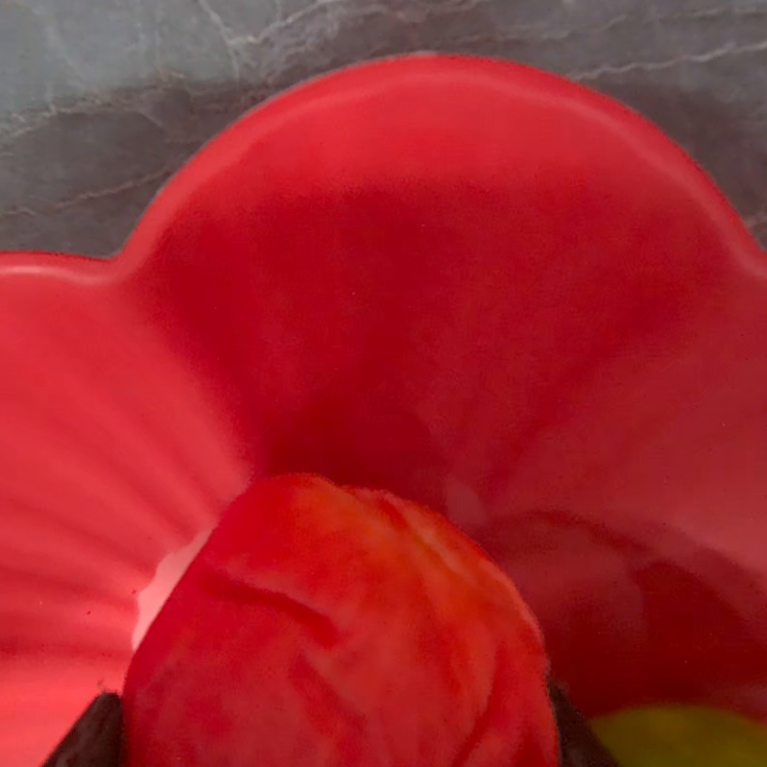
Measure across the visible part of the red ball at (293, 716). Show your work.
Real span ≈ 5.2 cm
Edge pixels: (123, 713), (556, 722)
Span in pixels = √((556 − 123)² + (722 − 713)²) = 433 px
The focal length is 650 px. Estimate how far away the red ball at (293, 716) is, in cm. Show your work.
Depth = focal length × real span ÷ span in pixels = 650 × 5.2 ÷ 433 = 7.8 cm
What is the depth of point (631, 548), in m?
0.134
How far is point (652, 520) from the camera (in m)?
0.130
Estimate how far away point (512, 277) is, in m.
0.104
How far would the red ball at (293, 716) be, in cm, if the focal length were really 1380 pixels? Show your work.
Depth = focal length × real span ÷ span in pixels = 1380 × 5.2 ÷ 433 = 16.6 cm
